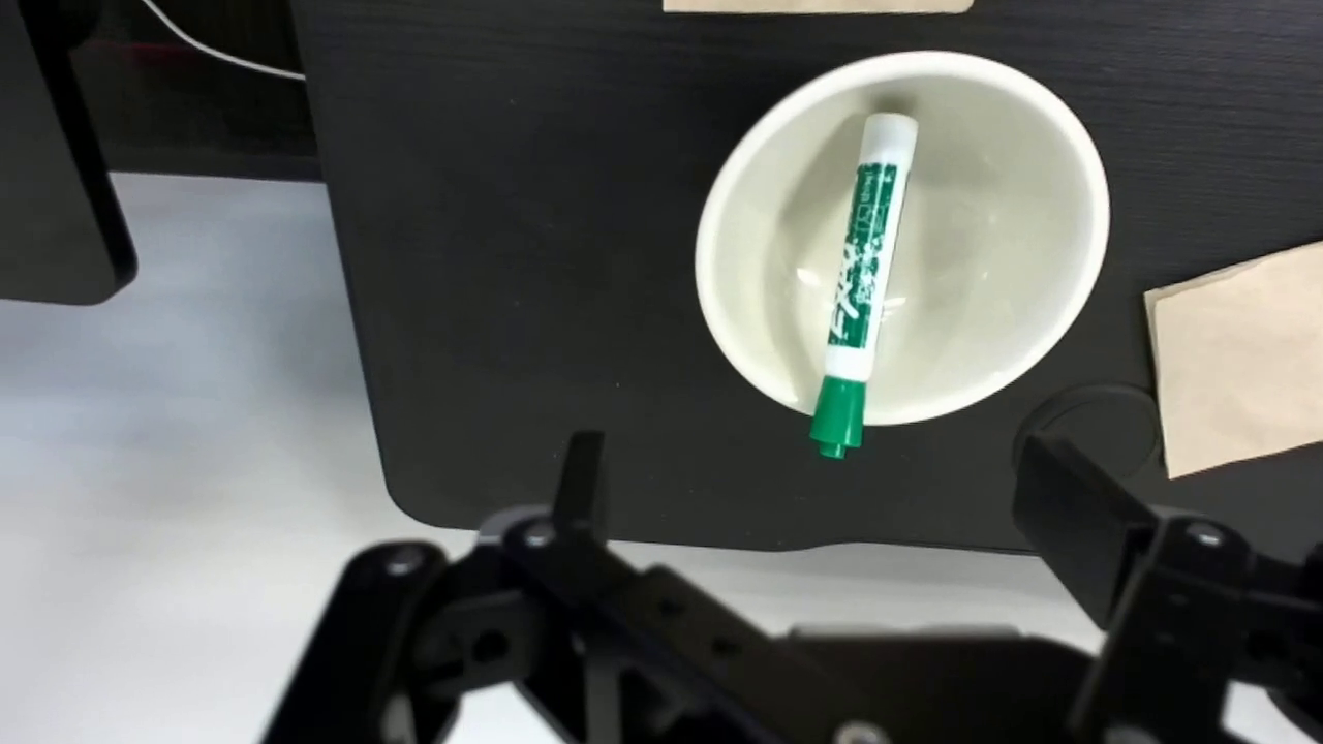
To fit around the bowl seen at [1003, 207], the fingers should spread 12.4 cm.
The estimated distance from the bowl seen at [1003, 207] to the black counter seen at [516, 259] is 18.8 cm.
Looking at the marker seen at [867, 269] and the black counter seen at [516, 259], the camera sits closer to the marker.
